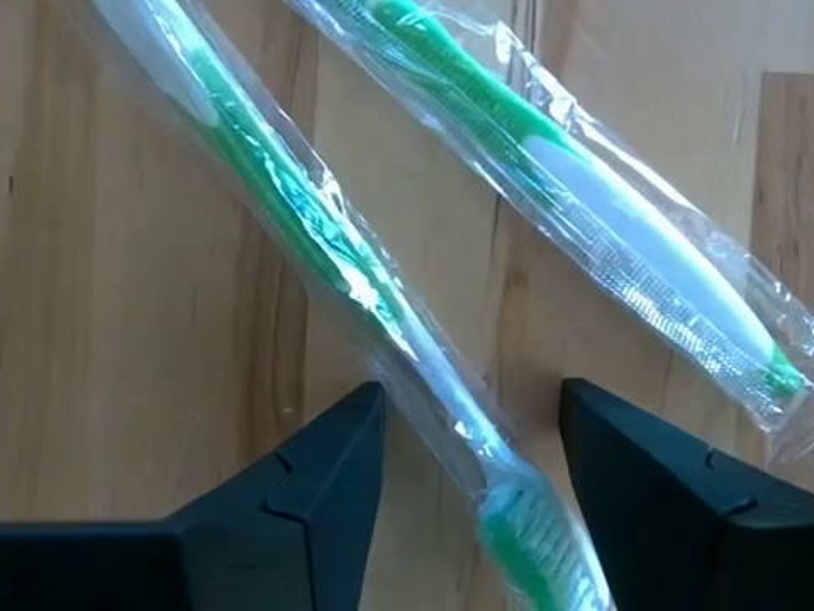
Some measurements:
**In a 1x2 grid whose cells are indexed by decreasing x, which cell contains the wrapper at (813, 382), column 0 or column 1?**
column 0

**If you faced the camera, which of your ears, left or right, would be farther from the wrapper?**
right

